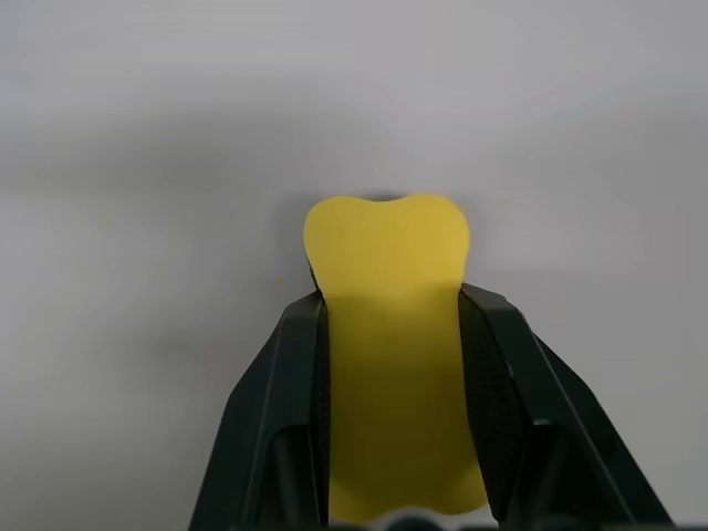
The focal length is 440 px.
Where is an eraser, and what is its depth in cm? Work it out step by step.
Position in the image: (388, 332)
Edges: (383, 202), (411, 507)
Apparent span = √((411 − 383)² + (507 − 202)²) = 306 px
Real span ≈ 6.2 cm
Depth = focal length × real span / apparent span = 440 × 6.2 / 306 = 8.9 cm
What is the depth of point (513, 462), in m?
0.064
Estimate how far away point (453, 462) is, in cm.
8.2
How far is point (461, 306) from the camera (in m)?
0.088
